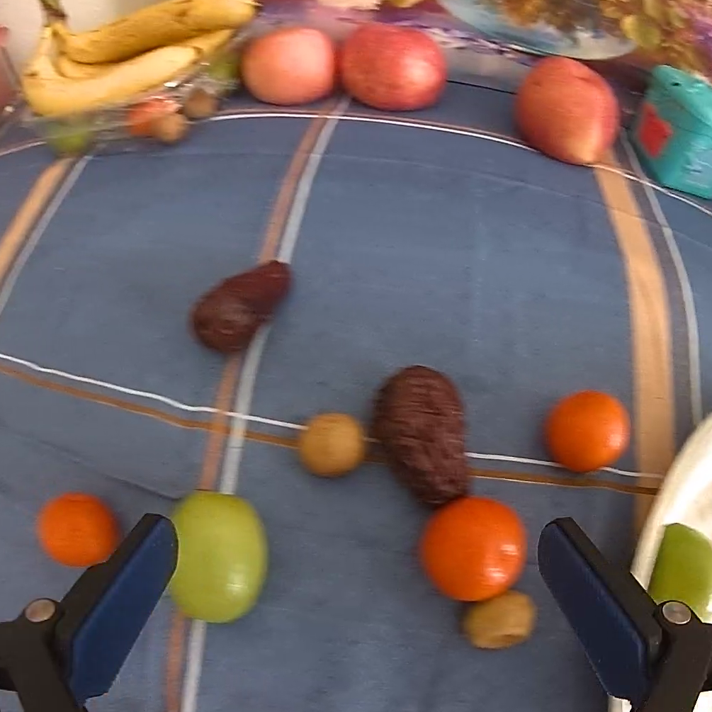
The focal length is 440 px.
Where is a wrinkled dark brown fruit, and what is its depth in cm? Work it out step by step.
Location: (419, 411)
Edge pixels: (413, 365), (424, 504)
Size in the image = √((424 - 413)² + (504 - 365)²) = 139 px
Physical size ≈ 5.4 cm
Depth = focal length · physical size / size in the image = 440 · 5.4 / 139 = 17.1 cm
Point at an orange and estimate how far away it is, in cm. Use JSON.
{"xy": [474, 542], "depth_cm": 14.1}
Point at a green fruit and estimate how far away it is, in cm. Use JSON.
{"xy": [222, 542], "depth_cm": 14.0}
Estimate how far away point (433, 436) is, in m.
0.159
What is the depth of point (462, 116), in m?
0.269
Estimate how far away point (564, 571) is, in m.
0.087
